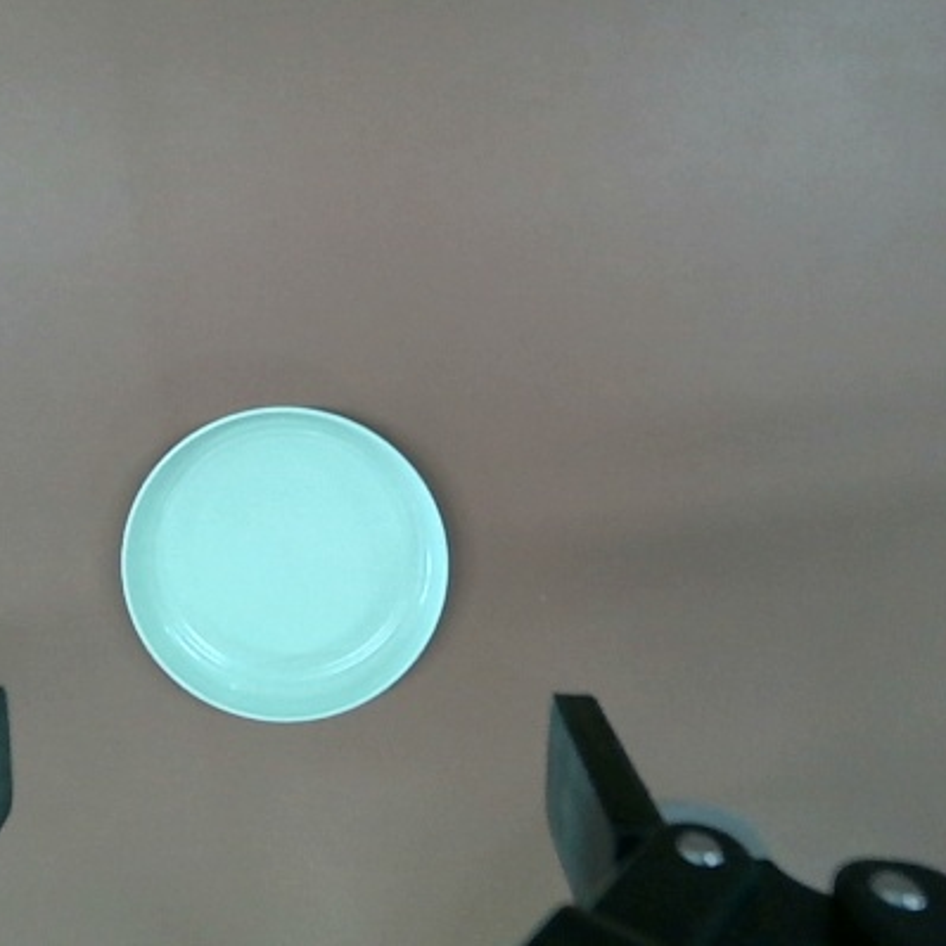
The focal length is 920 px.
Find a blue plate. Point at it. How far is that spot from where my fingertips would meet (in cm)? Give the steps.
Where the fingertips would meet: pixel (286, 714), depth ~ 16.4 cm
Blue plate: pixel (285, 537), depth ~ 57.2 cm
Forward = object depth - fingertip depth = 57.2 - 16.4 = 40.8 cm
Right of the fingertips ~ -2.8 cm
Down from the fingertips ~ 3.8 cm
Distance = sqrt(forward**2 + right**2 + down**2) = sqrt(40.8**2 + (-2.8)**2 + 3.8**2) = 41.1 cm
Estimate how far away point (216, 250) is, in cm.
55.4
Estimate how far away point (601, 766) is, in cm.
12.2
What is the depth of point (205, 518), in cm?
56.9
